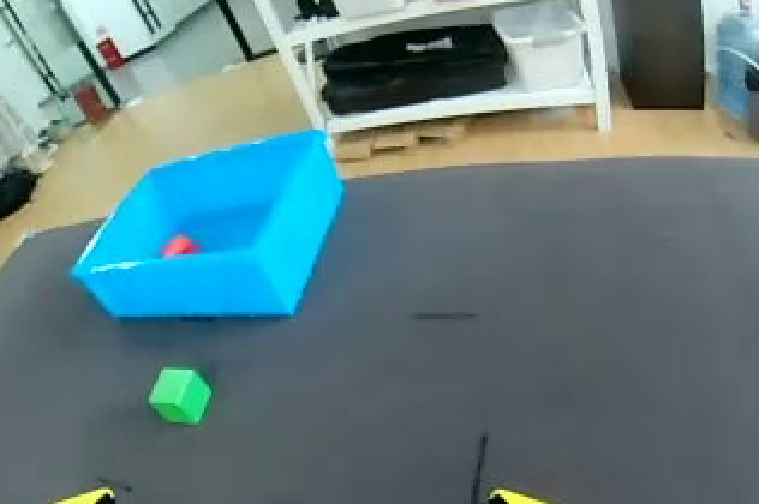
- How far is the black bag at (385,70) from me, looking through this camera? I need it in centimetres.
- Roughly 173.9 centimeters
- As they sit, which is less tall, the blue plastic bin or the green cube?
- The green cube
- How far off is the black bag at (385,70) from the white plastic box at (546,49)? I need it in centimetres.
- Roughly 61.3 centimeters
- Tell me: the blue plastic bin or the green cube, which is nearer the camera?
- The green cube
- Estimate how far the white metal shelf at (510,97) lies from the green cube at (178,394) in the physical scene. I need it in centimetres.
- Roughly 169.8 centimeters
